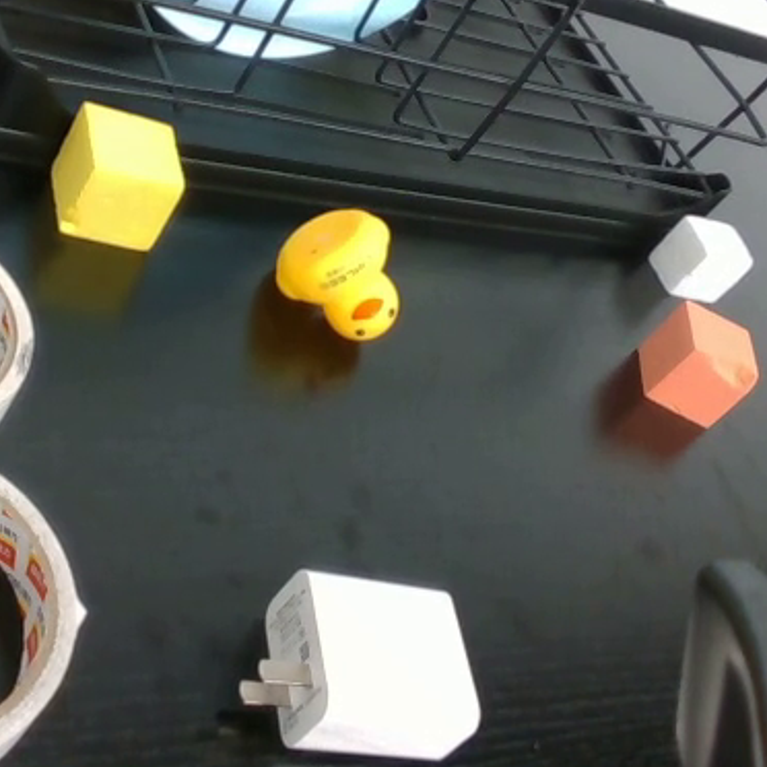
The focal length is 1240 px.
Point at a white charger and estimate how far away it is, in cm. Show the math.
Position in the image: (372, 667)
Opposite edges: (267, 654), (475, 686)
Size in the image = √((475 - 267)² + (686 - 654)²) = 210 px
Real size ≈ 6.1 cm
Distance = focal length · real size / size in the image = 1240 · 6.1 / 210 = 36.0 cm
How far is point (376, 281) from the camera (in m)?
0.48
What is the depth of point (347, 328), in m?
0.49
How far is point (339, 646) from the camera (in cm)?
34.8
